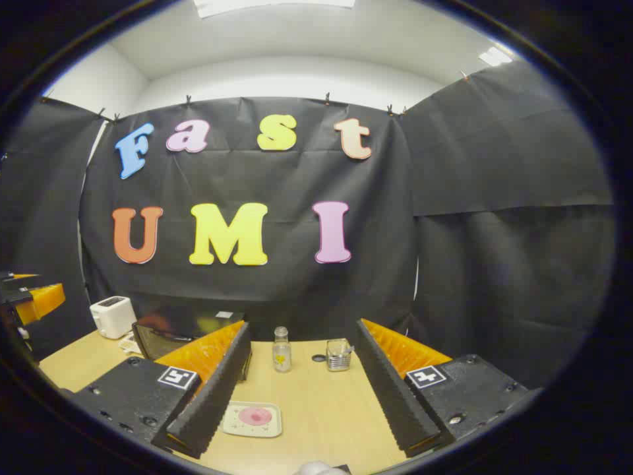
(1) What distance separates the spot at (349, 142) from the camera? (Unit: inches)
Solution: 39.2
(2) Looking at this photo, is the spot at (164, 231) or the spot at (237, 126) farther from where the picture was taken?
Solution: spot at (237, 126)
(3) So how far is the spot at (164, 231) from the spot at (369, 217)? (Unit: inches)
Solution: 37.0
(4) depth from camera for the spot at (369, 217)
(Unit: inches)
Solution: 38.1
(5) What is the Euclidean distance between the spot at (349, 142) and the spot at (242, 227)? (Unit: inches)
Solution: 28.6
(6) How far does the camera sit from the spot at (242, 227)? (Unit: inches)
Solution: 33.6
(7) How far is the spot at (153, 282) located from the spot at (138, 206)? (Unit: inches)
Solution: 15.6
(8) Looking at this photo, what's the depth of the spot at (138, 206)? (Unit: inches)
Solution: 26.9
